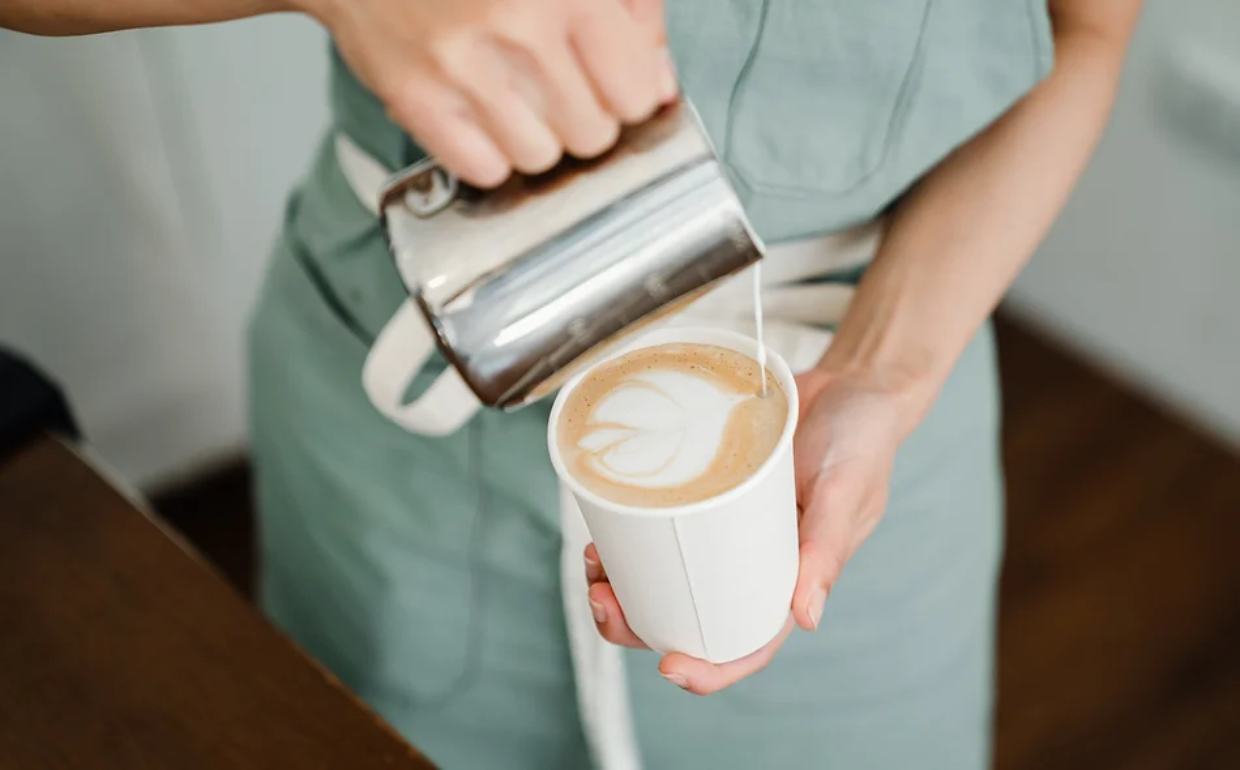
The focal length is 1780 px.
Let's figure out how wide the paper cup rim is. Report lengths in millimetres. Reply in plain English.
To fit around the paper cup rim, the fingers should spread 89 millimeters.
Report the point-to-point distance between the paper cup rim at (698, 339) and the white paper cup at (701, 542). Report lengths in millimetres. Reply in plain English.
Between the paper cup rim at (698, 339) and the white paper cup at (701, 542), the distance is 89 millimeters.
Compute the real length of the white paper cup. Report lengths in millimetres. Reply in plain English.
The physical length of the white paper cup comes to roughly 115 millimeters.
